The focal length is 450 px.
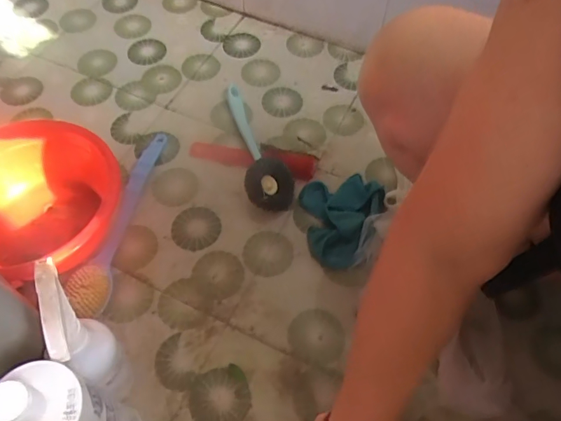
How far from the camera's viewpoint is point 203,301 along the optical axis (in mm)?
637

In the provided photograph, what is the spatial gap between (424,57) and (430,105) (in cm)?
5.1

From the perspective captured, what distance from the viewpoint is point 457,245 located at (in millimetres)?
322

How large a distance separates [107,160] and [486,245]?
19.49 inches

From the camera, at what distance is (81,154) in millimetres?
671

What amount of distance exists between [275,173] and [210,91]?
24.3 centimetres

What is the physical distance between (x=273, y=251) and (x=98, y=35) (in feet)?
1.982

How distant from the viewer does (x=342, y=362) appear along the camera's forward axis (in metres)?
0.581

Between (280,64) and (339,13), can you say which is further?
(280,64)

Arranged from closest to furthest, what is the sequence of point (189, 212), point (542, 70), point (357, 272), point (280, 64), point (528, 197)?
point (542, 70)
point (528, 197)
point (357, 272)
point (189, 212)
point (280, 64)

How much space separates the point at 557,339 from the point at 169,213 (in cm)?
57.8

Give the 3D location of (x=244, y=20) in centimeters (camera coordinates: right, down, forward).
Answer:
(-7.6, -39.9, 94.6)

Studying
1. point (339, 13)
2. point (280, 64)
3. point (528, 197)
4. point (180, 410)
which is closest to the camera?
point (528, 197)

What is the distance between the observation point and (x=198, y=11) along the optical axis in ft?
3.296

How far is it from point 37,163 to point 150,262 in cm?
24.1

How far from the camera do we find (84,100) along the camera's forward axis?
834 mm

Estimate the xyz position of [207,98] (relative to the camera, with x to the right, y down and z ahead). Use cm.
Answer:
(-13.5, -20.7, 83.1)

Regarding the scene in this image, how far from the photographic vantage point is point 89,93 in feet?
2.750

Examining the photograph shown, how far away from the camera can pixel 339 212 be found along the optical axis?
0.691m

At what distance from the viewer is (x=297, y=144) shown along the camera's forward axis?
78.6 centimetres

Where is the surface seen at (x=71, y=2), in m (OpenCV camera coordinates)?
(-0.461, -0.459, 0.994)

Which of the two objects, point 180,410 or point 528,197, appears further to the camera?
point 180,410

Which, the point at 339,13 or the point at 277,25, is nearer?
the point at 339,13
